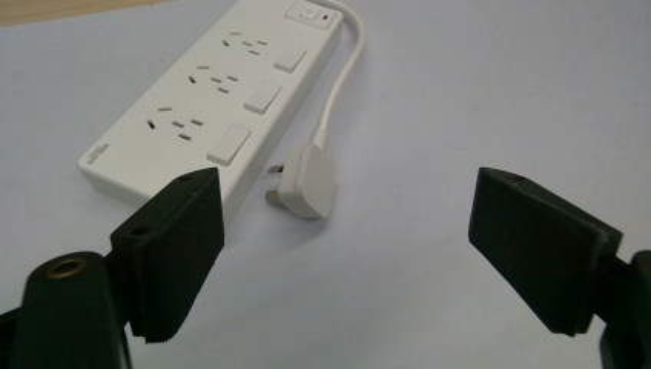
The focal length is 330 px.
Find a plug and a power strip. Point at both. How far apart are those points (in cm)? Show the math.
Plug: pixel (306, 188), depth ~ 17.9 cm
Power strip: pixel (209, 119), depth ~ 20.7 cm
Gap across the image ~ 7.5 cm
Depth gap = 20.7 - 17.9 = 2.8 cm
Straight-line distance = sqrt(gap across the image**2 + depth gap**2) = sqrt(7.5**2 + 2.8**2) = 8.0 cm
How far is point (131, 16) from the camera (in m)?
0.289
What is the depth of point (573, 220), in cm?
7.2
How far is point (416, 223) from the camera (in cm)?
20.9
